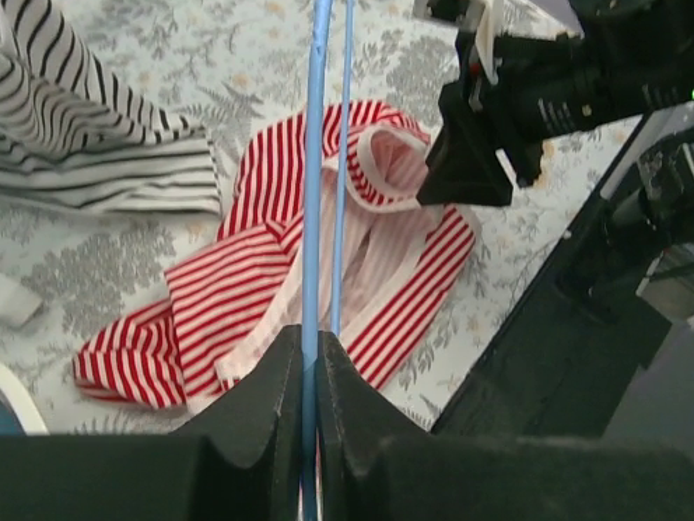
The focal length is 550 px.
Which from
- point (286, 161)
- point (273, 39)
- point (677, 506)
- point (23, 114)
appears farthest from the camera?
point (273, 39)

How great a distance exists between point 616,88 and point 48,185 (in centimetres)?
42.6

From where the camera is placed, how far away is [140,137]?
1.535 ft

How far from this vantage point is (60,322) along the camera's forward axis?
1.409ft

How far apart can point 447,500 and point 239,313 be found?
0.381 m

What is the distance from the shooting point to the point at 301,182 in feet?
1.580

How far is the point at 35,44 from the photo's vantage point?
1.050 feet

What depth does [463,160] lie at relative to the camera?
15.54 inches

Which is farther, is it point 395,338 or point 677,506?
point 395,338

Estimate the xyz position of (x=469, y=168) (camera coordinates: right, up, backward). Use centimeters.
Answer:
(8.7, 6.5, -39.9)

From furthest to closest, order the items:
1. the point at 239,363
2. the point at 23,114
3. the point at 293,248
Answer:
the point at 293,248 → the point at 239,363 → the point at 23,114

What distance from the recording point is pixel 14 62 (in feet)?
0.886

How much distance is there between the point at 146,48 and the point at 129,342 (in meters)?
0.329

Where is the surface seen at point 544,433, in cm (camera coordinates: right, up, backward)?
(17.1, -15.0, -48.0)

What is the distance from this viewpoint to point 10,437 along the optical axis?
3.2cm

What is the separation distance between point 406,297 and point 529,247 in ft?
0.505

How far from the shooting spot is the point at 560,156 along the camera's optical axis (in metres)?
0.619

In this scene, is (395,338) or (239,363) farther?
(395,338)

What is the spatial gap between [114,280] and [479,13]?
0.343 meters

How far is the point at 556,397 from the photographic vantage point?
1.630ft

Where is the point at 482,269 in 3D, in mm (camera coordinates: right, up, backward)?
(129, -9, -536)

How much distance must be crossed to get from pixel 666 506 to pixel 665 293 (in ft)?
2.029

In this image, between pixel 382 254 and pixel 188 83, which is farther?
pixel 188 83
